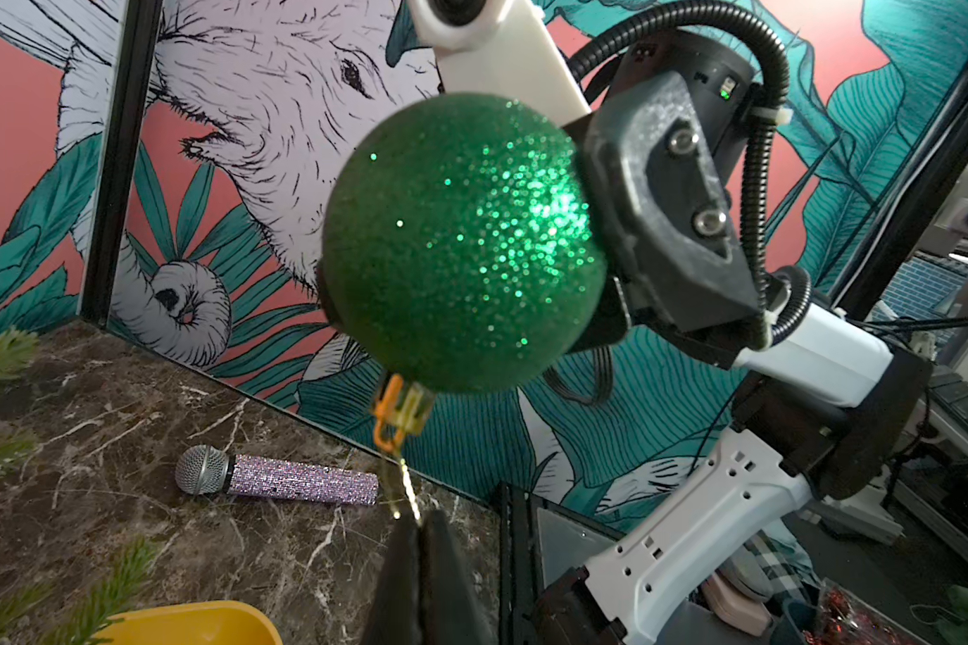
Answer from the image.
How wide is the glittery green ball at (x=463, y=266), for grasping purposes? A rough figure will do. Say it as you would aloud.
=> two inches
